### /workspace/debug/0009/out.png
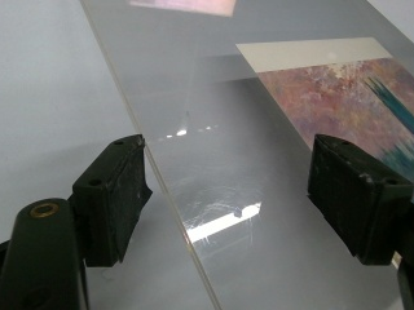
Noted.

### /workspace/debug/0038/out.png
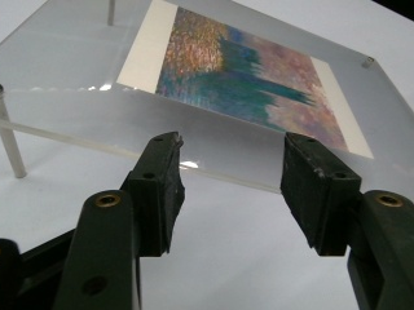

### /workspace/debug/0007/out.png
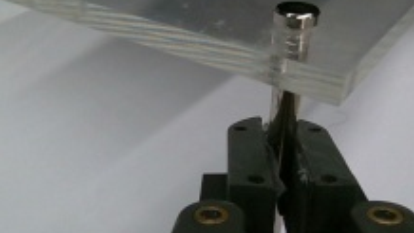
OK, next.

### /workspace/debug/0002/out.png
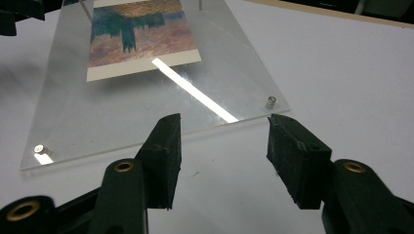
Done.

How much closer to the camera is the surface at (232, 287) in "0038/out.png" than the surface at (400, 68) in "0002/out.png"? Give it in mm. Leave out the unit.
109
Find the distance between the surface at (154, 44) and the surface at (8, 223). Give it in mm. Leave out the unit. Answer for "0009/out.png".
114
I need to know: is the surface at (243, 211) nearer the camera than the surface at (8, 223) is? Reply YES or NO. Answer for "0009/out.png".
NO
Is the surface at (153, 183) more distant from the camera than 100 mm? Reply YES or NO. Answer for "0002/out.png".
NO
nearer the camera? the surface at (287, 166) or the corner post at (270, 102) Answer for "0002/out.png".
surface at (287, 166)
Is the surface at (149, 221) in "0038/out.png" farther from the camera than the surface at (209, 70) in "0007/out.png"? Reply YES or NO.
NO
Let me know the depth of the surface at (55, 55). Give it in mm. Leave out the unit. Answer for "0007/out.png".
231
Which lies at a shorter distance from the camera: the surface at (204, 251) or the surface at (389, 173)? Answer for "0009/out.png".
surface at (389, 173)
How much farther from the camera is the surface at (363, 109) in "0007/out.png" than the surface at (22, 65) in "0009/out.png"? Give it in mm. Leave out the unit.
87
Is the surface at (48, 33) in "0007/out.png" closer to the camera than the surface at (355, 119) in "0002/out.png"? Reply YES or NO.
NO
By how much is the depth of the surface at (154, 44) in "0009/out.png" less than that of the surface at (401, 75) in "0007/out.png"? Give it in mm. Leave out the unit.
74
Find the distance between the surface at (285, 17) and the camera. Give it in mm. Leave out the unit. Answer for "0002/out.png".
392
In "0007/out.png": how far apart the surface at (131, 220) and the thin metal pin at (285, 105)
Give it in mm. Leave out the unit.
97
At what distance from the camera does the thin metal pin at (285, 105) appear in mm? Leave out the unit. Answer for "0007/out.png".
94
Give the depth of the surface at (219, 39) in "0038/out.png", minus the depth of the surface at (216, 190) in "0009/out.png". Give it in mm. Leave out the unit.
93
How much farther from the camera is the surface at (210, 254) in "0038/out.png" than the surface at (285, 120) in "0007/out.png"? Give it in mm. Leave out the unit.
65
